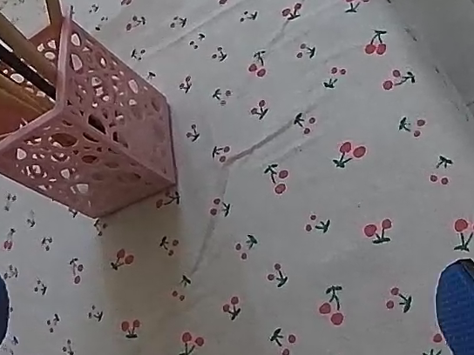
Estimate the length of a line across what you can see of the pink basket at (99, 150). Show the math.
Real size ≈ 9.4 cm
Edge pixels: (34, 190), (136, 74)
Size in the image = √((136 − 34)² + (190 − 74)²) = 154 px
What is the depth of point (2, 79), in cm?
29.2
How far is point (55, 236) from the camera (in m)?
0.37
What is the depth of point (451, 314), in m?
0.10
